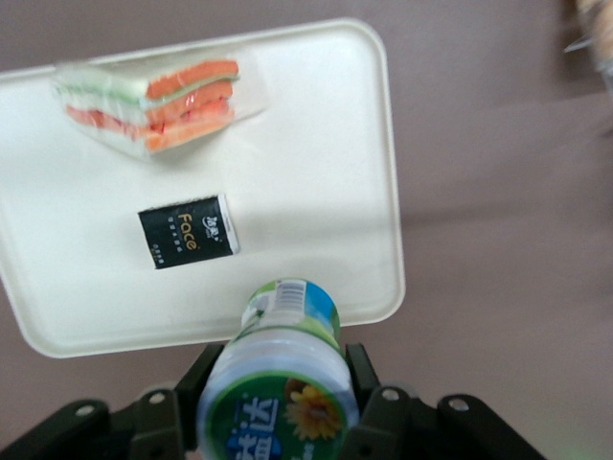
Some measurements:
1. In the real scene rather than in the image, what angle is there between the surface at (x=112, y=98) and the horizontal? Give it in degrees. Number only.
33
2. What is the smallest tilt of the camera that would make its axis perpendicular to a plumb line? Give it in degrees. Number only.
75
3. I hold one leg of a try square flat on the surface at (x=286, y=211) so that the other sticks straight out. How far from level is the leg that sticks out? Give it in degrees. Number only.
90
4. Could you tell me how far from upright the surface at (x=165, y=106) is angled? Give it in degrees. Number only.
20
